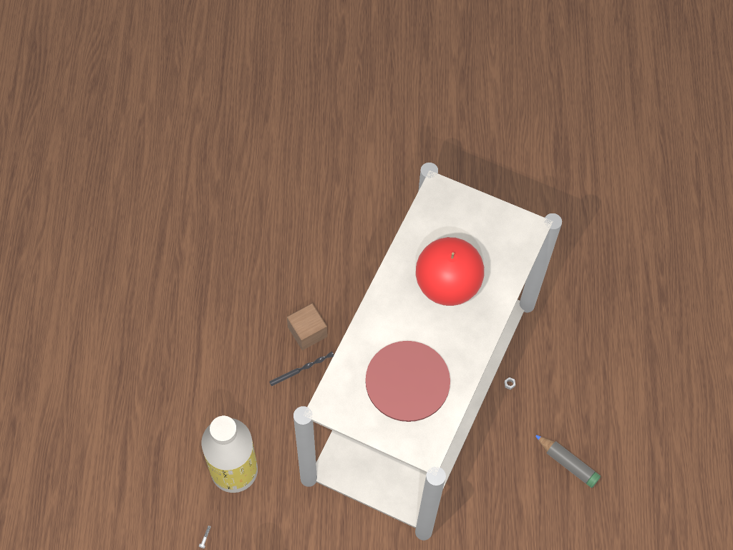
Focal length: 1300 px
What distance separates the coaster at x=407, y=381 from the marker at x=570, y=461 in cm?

Estimated: 31cm.

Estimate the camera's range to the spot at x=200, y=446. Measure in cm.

163cm.

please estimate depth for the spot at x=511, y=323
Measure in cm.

It's roughly 170cm from the lens.

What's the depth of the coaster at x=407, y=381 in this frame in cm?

The camera is 141cm from the coaster at x=407, y=381.

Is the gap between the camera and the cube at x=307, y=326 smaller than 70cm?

nope

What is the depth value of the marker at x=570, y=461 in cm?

That's 161cm.

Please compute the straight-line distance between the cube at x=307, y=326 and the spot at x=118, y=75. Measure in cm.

Approximately 49cm.

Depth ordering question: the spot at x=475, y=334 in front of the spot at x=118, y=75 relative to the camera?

yep

